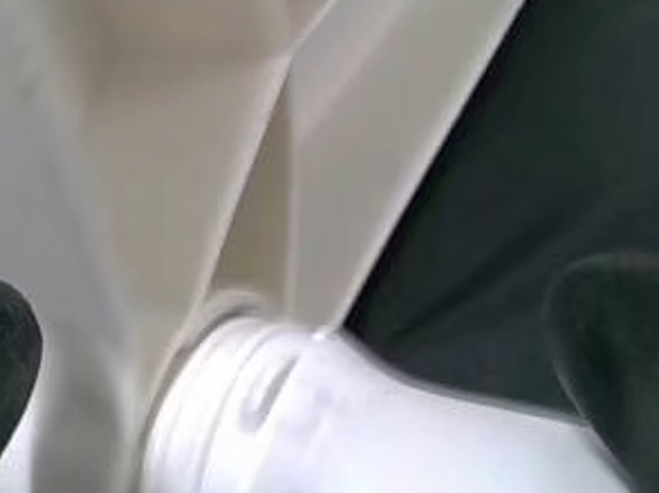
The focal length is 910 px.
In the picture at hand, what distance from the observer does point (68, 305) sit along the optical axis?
112 millimetres

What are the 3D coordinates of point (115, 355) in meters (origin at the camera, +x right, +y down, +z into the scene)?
(-0.026, 0.013, 0.110)

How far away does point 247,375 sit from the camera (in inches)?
4.38

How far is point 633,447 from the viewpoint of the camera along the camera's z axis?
3.54 inches

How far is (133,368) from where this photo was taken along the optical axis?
11.0 cm

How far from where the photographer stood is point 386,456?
0.352 ft

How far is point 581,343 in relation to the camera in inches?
3.80

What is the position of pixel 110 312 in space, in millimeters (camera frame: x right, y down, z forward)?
(-28, 8, 112)

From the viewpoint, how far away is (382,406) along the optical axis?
0.113 m

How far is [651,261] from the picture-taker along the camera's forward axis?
0.303 ft

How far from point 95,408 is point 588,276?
5.8 cm

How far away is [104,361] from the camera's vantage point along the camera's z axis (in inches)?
4.34

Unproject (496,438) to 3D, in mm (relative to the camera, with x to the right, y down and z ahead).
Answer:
(19, 22, 108)
